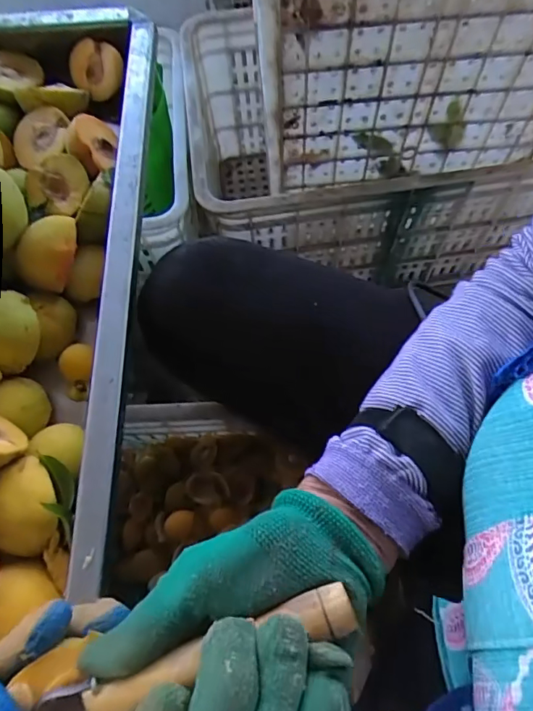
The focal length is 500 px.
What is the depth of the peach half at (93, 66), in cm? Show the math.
Edge pixels: (94, 39), (94, 101)
Real size ≈ 5.9 cm
Apparent size = 101 − 39 = 62 px
Depth = focal length × real size / apparent size = 500 × 5.9 / 62 = 47.6 cm
